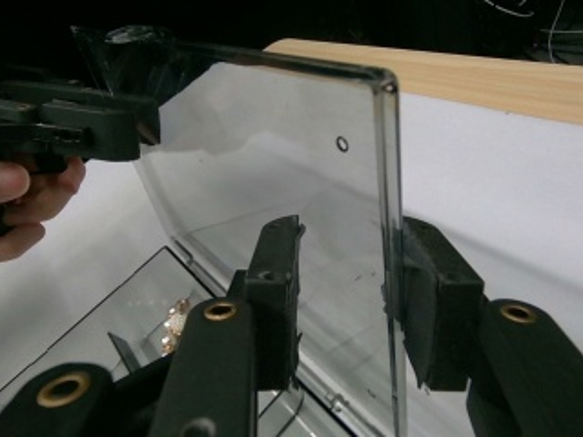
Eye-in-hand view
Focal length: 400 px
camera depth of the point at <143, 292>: 25.1 centimeters
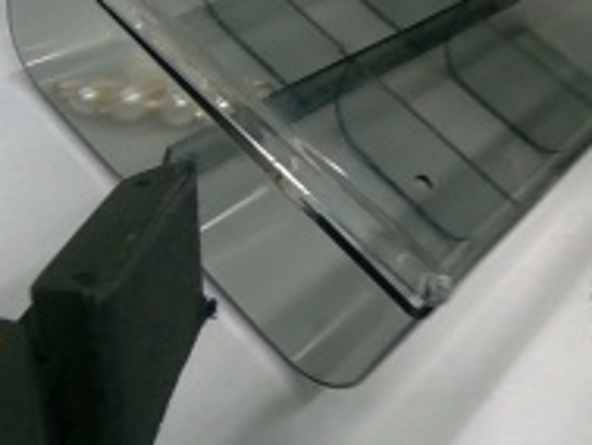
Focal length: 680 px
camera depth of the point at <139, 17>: 13.1 centimeters
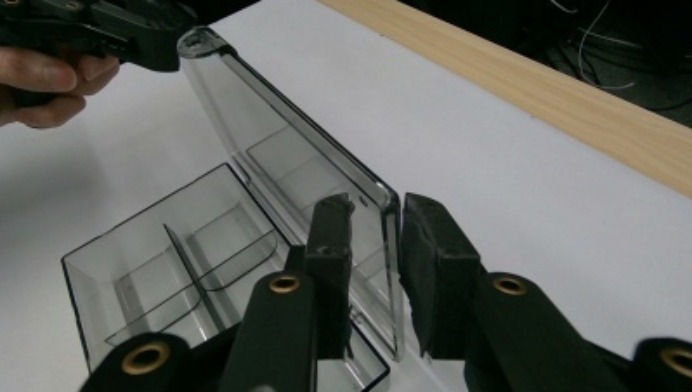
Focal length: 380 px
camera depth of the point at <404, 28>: 47.8 centimeters
